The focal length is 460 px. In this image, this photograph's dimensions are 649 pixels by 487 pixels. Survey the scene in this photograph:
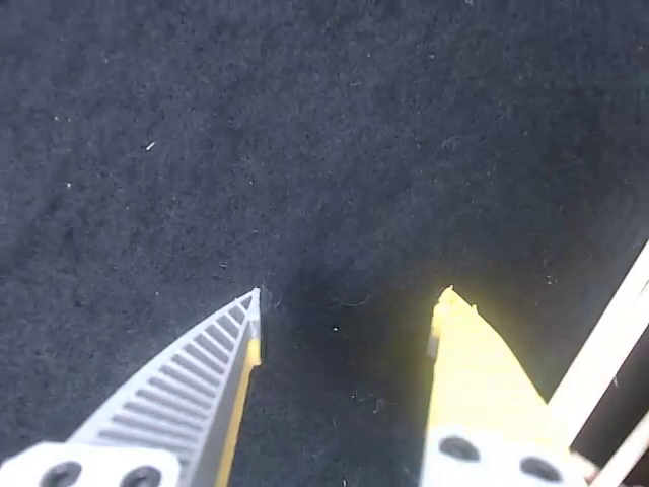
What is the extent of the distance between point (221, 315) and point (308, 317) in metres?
0.04

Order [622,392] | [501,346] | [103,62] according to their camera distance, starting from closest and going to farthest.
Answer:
[501,346] < [103,62] < [622,392]

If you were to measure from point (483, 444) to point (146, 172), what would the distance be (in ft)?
0.36

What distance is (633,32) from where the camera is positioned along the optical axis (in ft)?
0.46

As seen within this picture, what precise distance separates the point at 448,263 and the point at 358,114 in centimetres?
5.4

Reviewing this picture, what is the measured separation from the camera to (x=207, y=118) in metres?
0.14

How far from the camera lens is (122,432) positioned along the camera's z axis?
0.257ft

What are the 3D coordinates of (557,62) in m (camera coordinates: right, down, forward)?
(0.074, -0.053, 0.140)

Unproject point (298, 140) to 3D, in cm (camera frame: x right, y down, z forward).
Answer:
(-0.4, -2.9, 13.7)

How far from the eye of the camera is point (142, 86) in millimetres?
133

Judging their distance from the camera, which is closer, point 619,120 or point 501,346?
point 501,346

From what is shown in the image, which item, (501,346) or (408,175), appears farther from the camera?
(408,175)

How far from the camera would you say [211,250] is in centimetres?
14.0

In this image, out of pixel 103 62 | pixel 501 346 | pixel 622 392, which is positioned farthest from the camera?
pixel 622 392

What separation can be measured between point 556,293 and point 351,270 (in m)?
0.07

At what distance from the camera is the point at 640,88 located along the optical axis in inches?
5.60

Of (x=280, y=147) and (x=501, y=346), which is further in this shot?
(x=280, y=147)

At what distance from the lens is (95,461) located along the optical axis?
0.07 m

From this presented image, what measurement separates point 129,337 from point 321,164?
0.08 metres

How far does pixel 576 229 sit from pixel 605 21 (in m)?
0.06

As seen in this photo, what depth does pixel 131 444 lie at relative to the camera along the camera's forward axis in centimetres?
7.6

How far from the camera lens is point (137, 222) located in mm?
138

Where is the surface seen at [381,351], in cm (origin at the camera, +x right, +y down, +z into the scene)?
(2.2, 3.6, 14.7)
